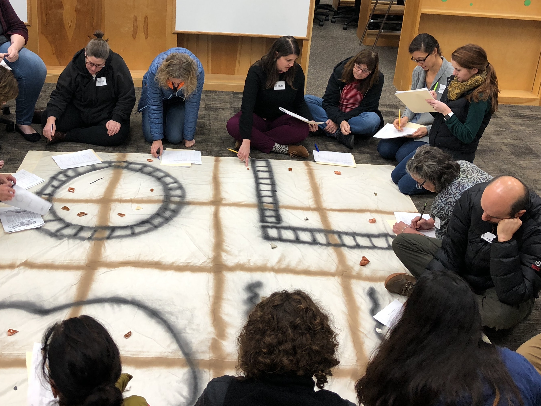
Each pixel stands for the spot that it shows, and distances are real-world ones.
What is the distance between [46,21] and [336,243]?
344cm

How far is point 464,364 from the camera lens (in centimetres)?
124

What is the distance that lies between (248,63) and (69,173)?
235 cm

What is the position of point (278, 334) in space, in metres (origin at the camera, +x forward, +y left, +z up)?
(1.26, -0.02, -0.32)

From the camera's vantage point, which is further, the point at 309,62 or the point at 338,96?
the point at 309,62

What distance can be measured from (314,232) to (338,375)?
3.32 feet

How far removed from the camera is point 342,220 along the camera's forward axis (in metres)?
3.04

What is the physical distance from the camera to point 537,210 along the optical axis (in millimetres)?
2148

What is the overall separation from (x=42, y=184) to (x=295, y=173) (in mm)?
1602

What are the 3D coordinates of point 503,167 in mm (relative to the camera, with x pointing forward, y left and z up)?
(3891, -1755, 268)

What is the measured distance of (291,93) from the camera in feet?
12.2

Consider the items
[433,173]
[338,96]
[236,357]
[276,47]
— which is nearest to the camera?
[236,357]

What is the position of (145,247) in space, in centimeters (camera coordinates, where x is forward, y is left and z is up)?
(264, 64, -23)

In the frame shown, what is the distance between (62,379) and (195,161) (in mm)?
2414

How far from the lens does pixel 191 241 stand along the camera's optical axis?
272cm

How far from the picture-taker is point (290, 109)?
3.84 meters

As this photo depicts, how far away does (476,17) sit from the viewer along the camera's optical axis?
493 cm

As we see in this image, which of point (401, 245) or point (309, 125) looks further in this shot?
point (309, 125)

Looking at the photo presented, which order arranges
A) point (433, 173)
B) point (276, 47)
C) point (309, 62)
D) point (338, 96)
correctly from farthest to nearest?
point (309, 62), point (338, 96), point (276, 47), point (433, 173)

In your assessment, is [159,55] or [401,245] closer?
[401,245]

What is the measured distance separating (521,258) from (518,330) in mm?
412

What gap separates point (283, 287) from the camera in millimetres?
2451

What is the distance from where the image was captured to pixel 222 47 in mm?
4898
